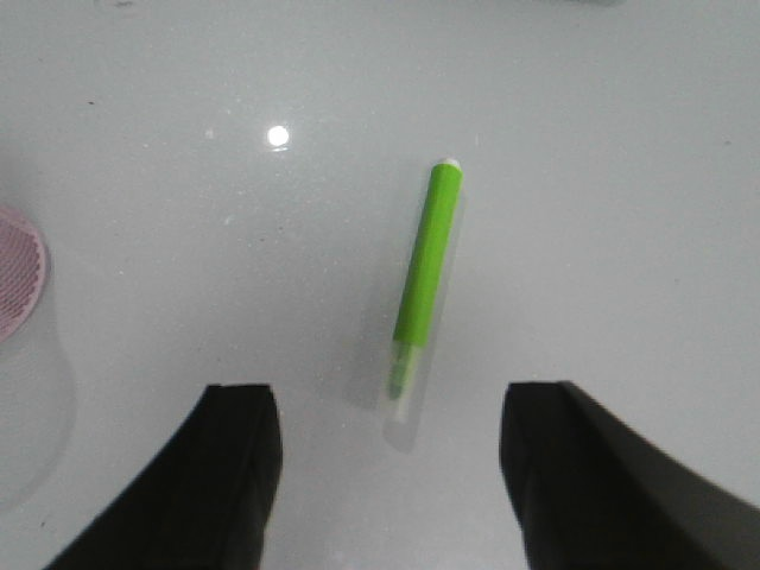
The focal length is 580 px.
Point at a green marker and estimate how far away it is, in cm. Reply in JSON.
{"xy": [418, 302], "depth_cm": 28.0}
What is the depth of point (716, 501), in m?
0.07
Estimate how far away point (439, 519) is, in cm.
26.3
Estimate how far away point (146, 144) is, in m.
0.32
